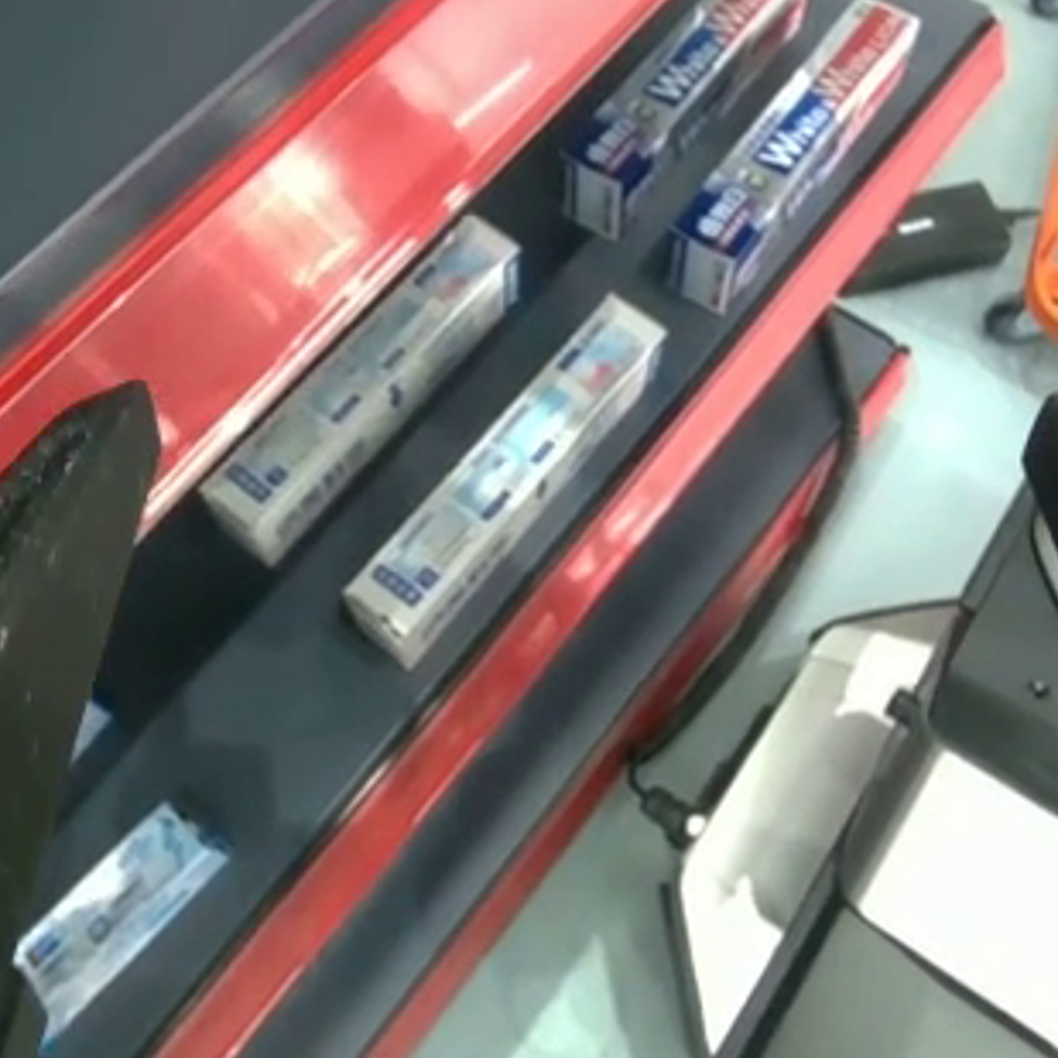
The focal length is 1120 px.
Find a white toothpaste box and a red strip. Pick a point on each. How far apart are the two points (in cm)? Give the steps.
White toothpaste box: at (429, 566), depth ~ 57.6 cm
Red strip: at (234, 1004), depth ~ 55.6 cm
Difference in the image plane ~ 23.8 cm
Depth difference = 57.6 - 55.6 = 2.0 cm
Total distance = sqrt(difference in the image plane**2 + depth difference**2) = sqrt(23.8**2 + 2.0**2) = 23.9 cm
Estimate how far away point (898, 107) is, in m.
0.744
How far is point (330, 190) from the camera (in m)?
0.218
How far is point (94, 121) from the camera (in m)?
0.201
